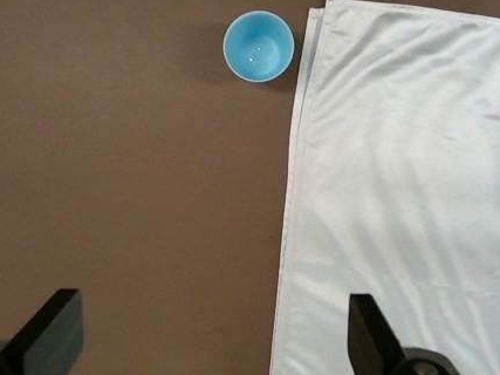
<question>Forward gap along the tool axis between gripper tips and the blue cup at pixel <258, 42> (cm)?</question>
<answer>Around 42.2 cm.</answer>
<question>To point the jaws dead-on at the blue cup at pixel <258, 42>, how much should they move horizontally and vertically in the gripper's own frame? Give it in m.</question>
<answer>0.026 m to the right, 0.151 m up.</answer>
